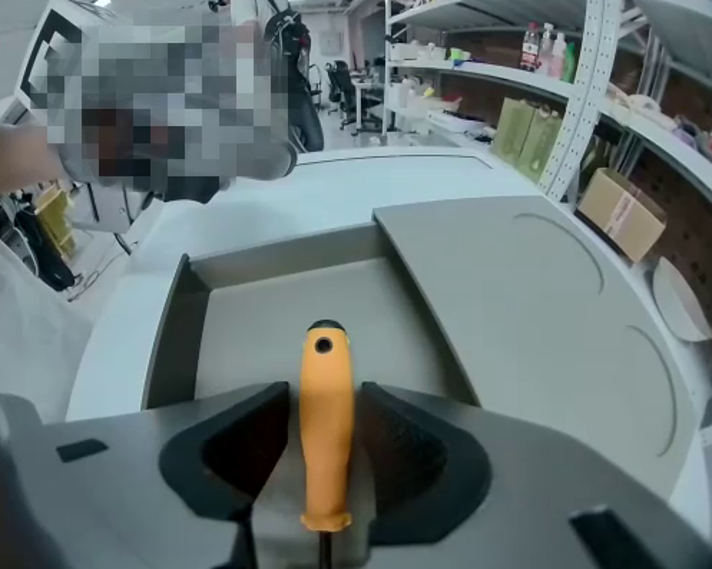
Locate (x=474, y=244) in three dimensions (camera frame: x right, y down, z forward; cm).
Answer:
(7.2, -2.4, 12.5)

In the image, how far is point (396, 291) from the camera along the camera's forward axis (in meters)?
0.15

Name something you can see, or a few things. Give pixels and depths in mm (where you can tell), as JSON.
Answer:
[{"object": "open box", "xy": [271, 305], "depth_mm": 141}, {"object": "screwdriver", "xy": [323, 420], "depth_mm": 84}, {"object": "flat lid", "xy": [530, 300]}]

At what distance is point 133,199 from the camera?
10.1cm

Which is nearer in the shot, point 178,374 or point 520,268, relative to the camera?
point 178,374

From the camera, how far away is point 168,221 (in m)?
0.22

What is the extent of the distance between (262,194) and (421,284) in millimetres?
245

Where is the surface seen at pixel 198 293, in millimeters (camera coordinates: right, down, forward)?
(-110, 6, 129)

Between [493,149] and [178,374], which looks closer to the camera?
[178,374]

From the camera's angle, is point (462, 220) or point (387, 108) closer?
point (462, 220)

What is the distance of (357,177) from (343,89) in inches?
149.53

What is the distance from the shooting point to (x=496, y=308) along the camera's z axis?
97 mm

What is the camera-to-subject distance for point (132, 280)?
0.15 meters

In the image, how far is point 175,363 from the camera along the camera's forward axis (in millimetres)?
91

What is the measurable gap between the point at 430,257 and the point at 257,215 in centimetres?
19.5

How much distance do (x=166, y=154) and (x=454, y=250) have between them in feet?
0.57

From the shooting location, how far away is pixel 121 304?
5.32 inches

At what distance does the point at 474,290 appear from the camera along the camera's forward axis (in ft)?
0.34
